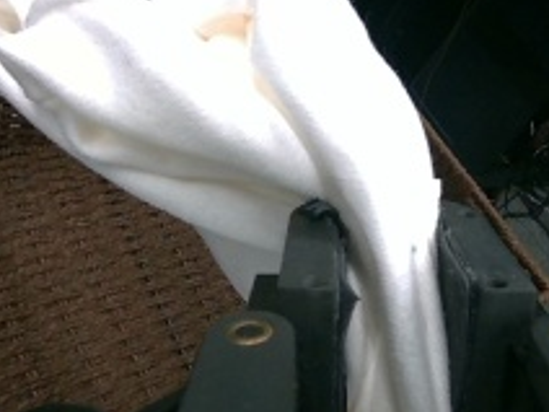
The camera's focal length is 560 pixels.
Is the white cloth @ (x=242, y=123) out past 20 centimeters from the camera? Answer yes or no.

No.

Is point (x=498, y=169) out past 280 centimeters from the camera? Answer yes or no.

No.

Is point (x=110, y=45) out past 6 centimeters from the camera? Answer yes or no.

Yes.

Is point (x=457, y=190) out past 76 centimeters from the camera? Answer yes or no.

No.

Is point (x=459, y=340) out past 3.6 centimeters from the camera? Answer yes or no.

Yes.

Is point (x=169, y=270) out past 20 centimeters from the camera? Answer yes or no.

Yes.

